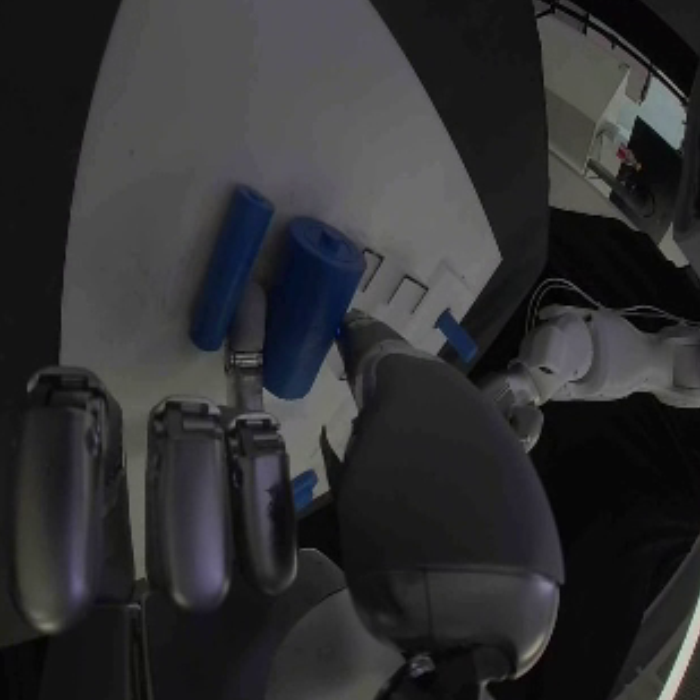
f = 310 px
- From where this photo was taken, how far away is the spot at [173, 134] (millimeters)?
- It's 64 millimeters away.
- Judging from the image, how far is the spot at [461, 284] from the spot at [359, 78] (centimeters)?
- Looks like 19.6 centimeters.
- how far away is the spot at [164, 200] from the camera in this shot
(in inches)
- Roughly 2.8 inches.
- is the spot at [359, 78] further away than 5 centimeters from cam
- Yes
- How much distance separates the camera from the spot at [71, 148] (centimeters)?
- 4.8 centimeters.
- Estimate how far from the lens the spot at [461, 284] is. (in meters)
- That's 0.263 meters.
